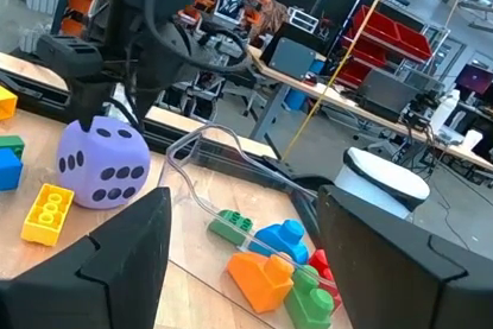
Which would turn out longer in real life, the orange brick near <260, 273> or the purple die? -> the purple die
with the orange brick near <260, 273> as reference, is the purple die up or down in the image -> up
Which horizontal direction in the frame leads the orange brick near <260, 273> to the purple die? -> left
